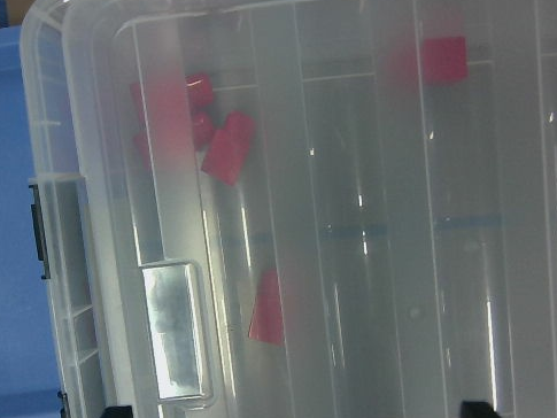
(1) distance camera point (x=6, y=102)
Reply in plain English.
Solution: Point (x=6, y=102) sits about 44.1 cm away.
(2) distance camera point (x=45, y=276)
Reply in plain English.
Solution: Point (x=45, y=276) sits about 27.9 cm away.
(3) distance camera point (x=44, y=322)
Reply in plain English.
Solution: Point (x=44, y=322) sits about 45.9 cm away.
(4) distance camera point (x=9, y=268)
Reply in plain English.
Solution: Point (x=9, y=268) sits about 45.4 cm away.
